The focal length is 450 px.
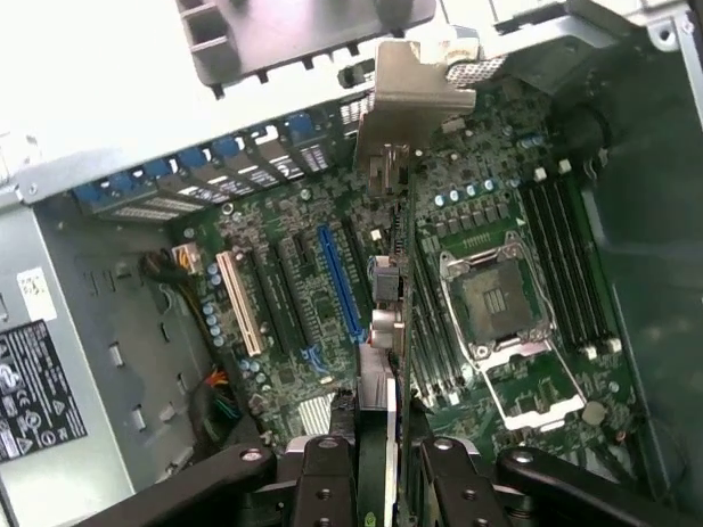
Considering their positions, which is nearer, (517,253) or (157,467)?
(157,467)

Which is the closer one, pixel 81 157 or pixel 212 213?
pixel 81 157

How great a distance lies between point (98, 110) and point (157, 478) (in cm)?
30.4

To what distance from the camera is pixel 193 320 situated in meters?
0.363

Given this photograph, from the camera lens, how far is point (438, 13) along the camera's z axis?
37.5 cm

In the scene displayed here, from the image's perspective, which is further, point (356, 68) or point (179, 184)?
point (179, 184)

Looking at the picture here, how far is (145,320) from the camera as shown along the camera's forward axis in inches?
11.56

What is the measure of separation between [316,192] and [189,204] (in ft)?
0.320

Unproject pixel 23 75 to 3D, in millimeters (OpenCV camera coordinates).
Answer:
(-279, -160, 383)

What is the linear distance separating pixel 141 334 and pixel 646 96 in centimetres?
33.1

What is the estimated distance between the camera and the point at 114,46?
0.381 metres

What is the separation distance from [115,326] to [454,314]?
0.244m

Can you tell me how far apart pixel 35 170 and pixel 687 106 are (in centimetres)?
31.9

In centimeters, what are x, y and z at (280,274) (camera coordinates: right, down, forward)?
(-5.7, 0.9, 36.1)

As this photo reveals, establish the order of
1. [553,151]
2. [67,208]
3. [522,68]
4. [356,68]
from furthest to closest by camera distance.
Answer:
[553,151]
[522,68]
[67,208]
[356,68]

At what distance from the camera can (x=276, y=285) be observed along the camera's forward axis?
0.366 meters

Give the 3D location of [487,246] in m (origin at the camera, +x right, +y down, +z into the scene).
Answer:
(0.110, -0.014, 0.362)

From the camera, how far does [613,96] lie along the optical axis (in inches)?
11.03

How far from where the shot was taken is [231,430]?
315 millimetres

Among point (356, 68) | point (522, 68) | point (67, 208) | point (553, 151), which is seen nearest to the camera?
point (356, 68)

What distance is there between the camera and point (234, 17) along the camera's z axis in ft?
1.221

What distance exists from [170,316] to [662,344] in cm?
35.5

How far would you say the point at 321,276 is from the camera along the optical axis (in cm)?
36.6
